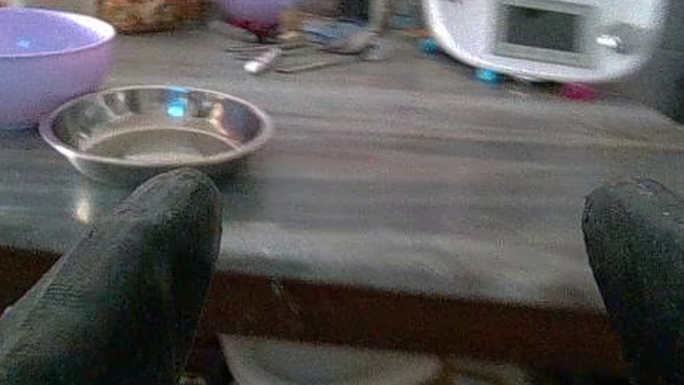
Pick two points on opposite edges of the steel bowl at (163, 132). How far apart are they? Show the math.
Physical size ≈ 13.2 cm
Opposite edges: (48, 144), (271, 122)
Apparent size = √((271 - 48)² + (144 - 122)²) = 224 px
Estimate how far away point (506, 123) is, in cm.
53.2
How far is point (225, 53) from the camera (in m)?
0.631
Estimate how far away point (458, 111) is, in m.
0.548
